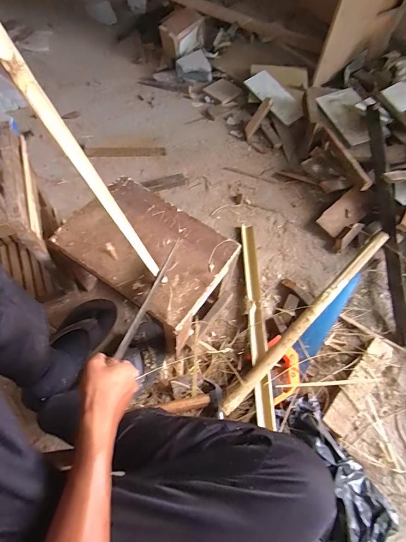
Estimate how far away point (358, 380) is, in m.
0.723
